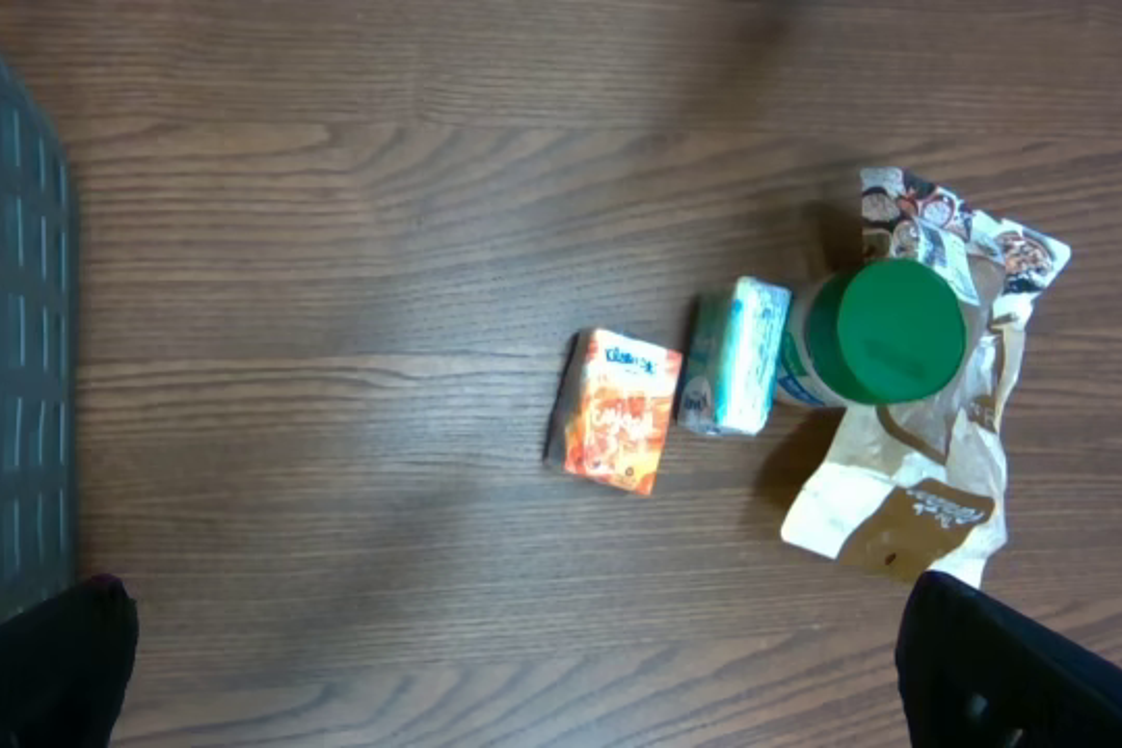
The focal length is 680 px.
Operator: What displacement of the round green lid near (886, 314), in camera-frame left/right, up/down and forward/back, would make it coincide with the pale green packet near (742, 312)? (in centimetres) Round it.
Robot: left by 6, up by 0, forward by 2
Operator: Does the round green lid measure wider than 10 centimetres? Reply YES or NO.
Robot: NO
Operator: Would the pale green packet be narrow enough for fingers opened to 2 centimetres? Reply YES or NO.
Robot: NO
